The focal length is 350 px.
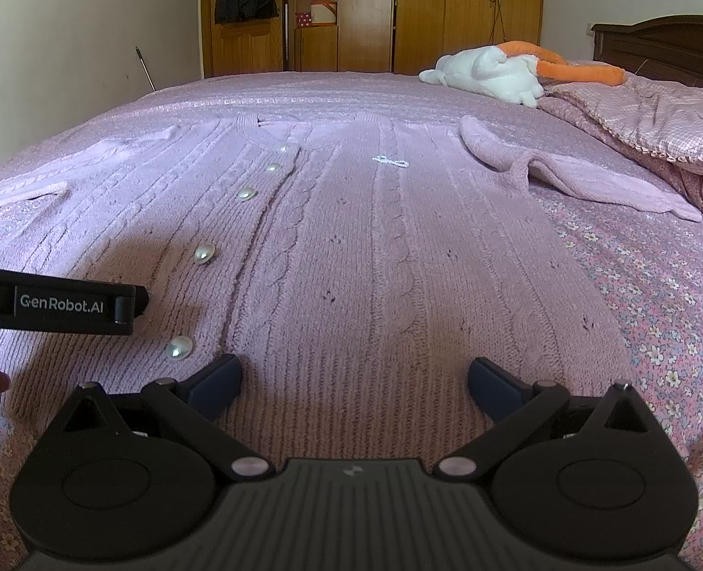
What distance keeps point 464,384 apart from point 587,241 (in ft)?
0.598

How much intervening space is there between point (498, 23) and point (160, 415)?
319.1 centimetres

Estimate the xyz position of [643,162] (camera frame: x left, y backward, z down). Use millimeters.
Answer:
(-564, -469, -234)

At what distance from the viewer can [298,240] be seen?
0.208 meters

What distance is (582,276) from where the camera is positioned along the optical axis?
199 mm

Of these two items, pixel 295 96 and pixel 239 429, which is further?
pixel 295 96

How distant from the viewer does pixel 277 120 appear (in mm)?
472

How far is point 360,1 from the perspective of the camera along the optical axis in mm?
2076

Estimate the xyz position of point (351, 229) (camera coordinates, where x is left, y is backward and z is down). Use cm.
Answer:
(0.0, -22.0, -3.5)

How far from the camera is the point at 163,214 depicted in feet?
0.773

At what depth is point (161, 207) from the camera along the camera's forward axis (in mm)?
245

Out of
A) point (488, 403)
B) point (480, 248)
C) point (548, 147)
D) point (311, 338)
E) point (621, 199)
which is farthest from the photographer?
point (548, 147)

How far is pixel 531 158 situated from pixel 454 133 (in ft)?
0.580

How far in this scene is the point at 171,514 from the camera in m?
0.041

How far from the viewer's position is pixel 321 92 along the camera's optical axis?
0.702 m

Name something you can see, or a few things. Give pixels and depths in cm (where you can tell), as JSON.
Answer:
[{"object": "buttons", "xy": [204, 254], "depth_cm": 19.5}, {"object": "bunched pink quilt", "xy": [660, 126]}]

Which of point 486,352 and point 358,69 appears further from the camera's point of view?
point 358,69

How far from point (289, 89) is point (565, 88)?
2.581ft
